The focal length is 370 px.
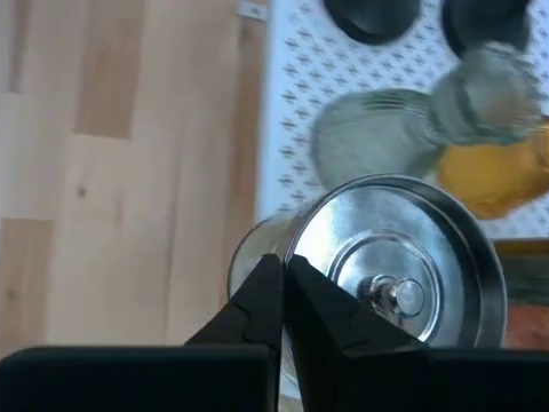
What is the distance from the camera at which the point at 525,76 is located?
0.465ft

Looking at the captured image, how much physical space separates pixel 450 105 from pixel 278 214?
0.305 feet

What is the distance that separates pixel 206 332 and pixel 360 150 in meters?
0.151

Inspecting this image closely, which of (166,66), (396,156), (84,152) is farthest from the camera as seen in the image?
(166,66)

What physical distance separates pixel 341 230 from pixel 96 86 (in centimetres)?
27.5

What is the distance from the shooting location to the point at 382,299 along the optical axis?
11.8 cm

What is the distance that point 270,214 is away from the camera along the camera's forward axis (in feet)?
0.657

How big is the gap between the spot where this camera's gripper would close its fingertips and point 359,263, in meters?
0.028

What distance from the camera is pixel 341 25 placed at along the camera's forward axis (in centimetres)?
22.5

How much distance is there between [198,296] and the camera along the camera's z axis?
31.2 cm

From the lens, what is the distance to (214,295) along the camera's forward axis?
12.51 inches

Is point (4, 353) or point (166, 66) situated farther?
point (166, 66)

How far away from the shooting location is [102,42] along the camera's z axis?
1.024 ft

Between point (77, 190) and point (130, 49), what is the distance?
0.436 feet

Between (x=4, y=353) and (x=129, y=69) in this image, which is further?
(x=129, y=69)

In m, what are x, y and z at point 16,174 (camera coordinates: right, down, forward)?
(-0.201, -0.024, 0.275)

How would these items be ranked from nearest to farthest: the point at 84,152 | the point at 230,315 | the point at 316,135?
1. the point at 230,315
2. the point at 316,135
3. the point at 84,152

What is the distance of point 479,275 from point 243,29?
1.028 feet

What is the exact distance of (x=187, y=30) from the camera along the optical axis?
1.113 ft

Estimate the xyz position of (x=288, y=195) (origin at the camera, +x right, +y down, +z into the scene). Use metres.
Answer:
(0.007, -0.006, 0.205)

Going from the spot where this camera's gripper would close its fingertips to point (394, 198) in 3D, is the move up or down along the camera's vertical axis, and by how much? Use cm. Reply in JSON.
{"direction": "up", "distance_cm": 2.2}

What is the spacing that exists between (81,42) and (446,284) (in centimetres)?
32.9

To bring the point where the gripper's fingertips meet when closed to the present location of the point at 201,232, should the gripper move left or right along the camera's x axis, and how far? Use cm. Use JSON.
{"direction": "left", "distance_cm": 6.7}

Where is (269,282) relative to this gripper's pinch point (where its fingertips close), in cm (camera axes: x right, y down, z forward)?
(-0.4, -0.2, -2.5)

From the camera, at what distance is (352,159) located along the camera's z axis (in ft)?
0.649

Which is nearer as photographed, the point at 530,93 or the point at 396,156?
the point at 530,93

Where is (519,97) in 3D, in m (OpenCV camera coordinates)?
(0.089, -0.039, 0.141)
